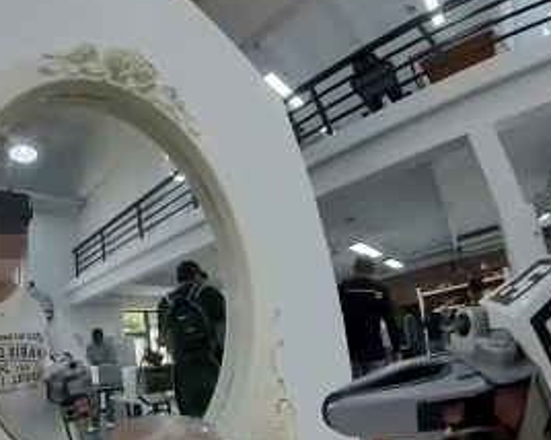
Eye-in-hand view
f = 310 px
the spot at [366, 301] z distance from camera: 257 centimetres.
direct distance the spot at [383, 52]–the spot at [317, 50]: 140 centimetres.
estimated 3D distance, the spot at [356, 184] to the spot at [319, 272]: 244 centimetres.
